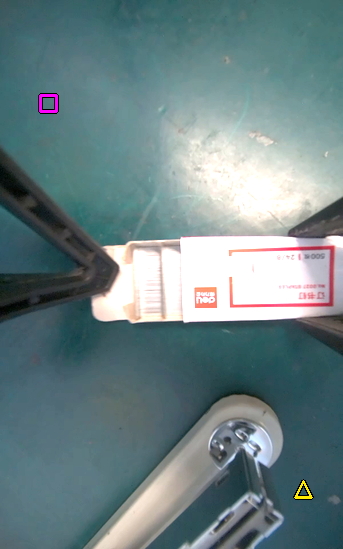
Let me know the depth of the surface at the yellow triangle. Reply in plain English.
The depth is 0.099 metres.
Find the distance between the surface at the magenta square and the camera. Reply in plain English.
0.100 metres.
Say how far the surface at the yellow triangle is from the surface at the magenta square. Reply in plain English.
It comes to 0.236 metres.
